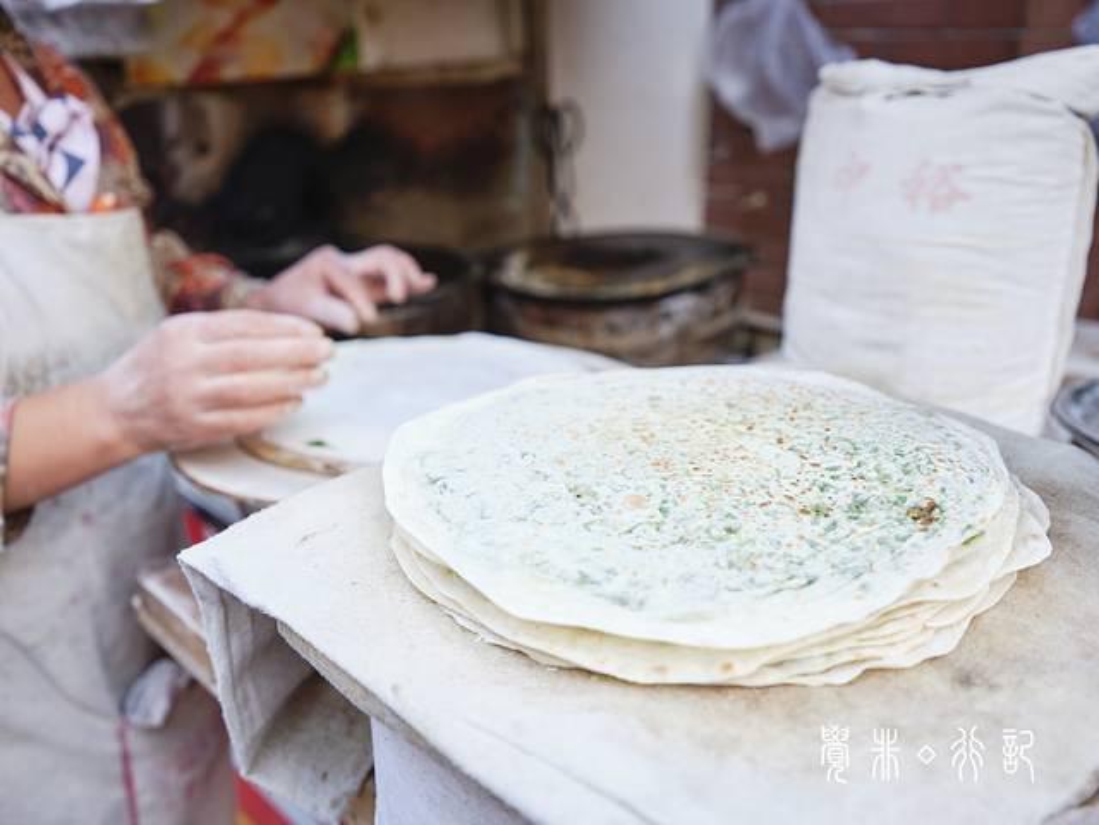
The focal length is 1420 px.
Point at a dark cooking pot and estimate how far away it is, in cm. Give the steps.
Position in the image: (622, 294)
Endpoints: (488, 287), (739, 298)
Span in the image = √((739 − 488)² + (298 − 287)²) = 251 px
Actual span ≈ 28.1 cm
Depth = focal length × actual span / span in the image = 1420 × 28.1 / 251 = 159.0 cm
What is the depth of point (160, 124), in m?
1.641
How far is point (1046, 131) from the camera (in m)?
0.905
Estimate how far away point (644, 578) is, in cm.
71.4
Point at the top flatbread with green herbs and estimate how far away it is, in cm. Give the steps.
Position in the image: (694, 501)
Endpoints: (390, 495), (1013, 506)
Span in the image = √((1013 − 390)² + (506 − 495)²) = 623 px
Actual span ≈ 33.6 cm
Depth = focal length × actual span / span in the image = 1420 × 33.6 / 623 = 76.6 cm
